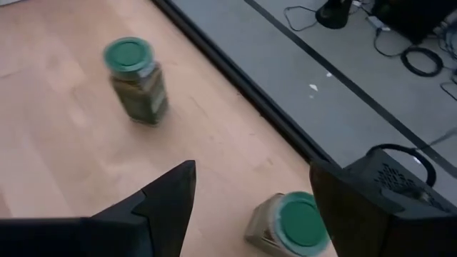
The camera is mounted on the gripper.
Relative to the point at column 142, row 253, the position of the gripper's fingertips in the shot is higher.
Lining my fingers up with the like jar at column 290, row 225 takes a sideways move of 1.3 in right.
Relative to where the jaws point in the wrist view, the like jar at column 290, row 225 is 2.6 in down.
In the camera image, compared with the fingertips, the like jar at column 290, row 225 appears lower.
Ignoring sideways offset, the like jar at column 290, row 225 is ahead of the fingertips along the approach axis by 1.4 in.
